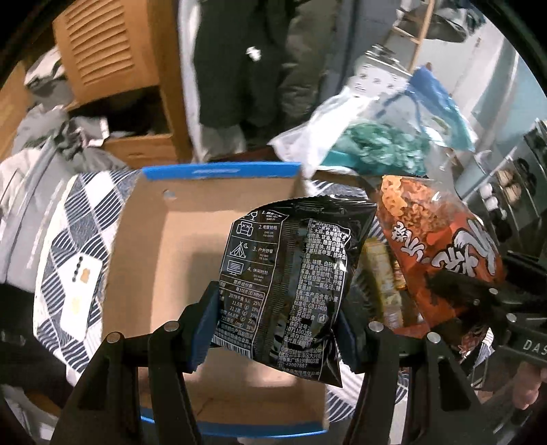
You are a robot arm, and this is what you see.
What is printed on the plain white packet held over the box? The packet is black, with white printed text and symbols.
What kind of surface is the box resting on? It rests on a surface with a black, white and grey geometric pattern.
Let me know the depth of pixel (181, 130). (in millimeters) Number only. 627
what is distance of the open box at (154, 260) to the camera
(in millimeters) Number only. 283
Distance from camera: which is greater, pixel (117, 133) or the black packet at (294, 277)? pixel (117, 133)
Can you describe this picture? Black gripper fingers hold a black packet with white print above an open brown box with blue edges, while an orange patterned packet and other bags lie to the right.
